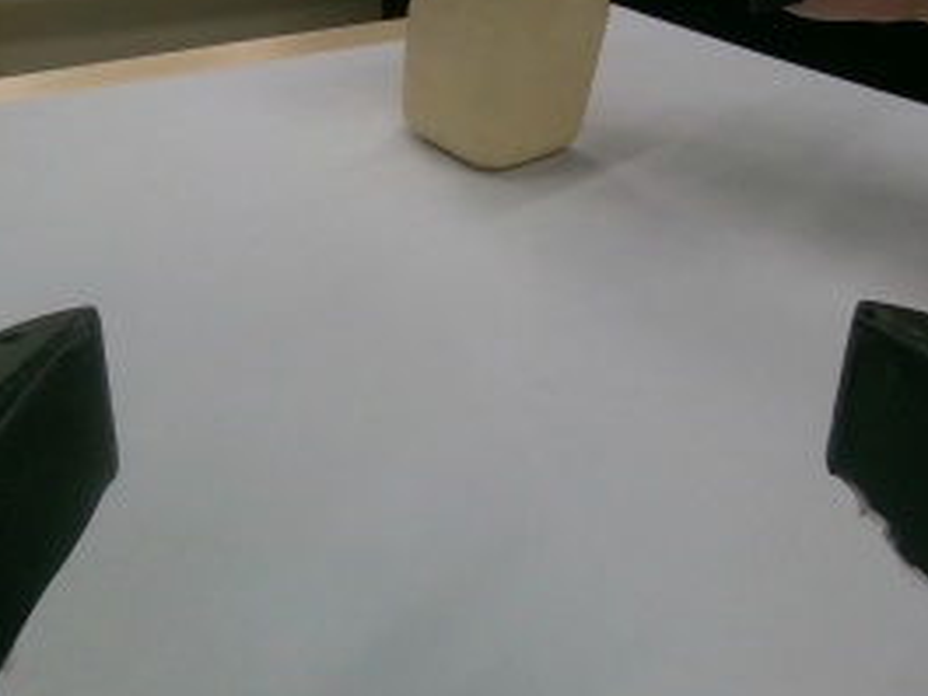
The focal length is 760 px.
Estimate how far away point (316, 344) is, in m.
0.27
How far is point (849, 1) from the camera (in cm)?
35.8
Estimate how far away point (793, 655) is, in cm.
18.9
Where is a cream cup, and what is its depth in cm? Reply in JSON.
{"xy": [509, 36], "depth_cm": 35.3}
